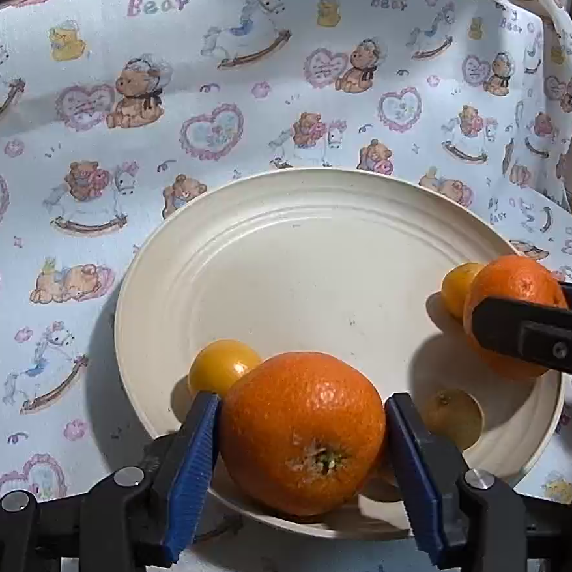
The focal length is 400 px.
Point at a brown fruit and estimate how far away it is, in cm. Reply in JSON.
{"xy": [454, 417], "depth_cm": 12.9}
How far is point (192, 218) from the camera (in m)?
0.193
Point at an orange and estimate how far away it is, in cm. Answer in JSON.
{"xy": [304, 433], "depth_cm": 9.3}
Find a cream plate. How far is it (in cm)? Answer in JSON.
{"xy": [301, 267], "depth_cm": 19.8}
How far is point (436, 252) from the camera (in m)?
0.215
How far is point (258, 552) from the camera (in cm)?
11.6
